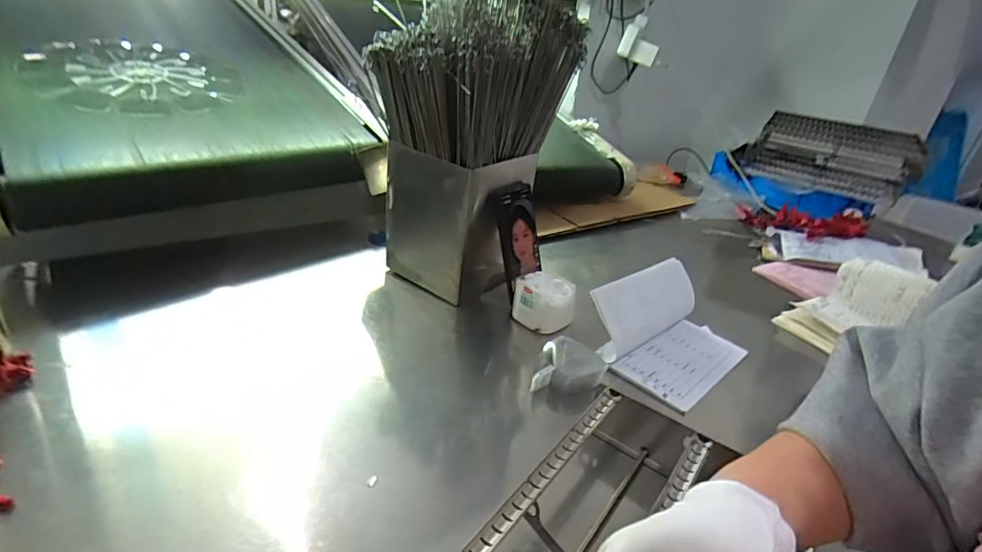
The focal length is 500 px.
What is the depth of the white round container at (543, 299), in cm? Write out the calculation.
Endpoints: (512, 303), (575, 303)
Real span ≈ 8.6 cm
Apparent span = 575 − 512 = 63 px
Depth = focal length × real span ÷ apparent span = 500 × 8.6 ÷ 63 = 68.3 cm
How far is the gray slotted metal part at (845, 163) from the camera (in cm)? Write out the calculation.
Endpoints: (751, 143), (921, 174)
Real span ≈ 40.5 cm
Apparent span = √((921 − 751)² + (174 − 143)²) = 173 px
Depth = focal length × real span ÷ apparent span = 500 × 40.5 ÷ 173 = 117.1 cm
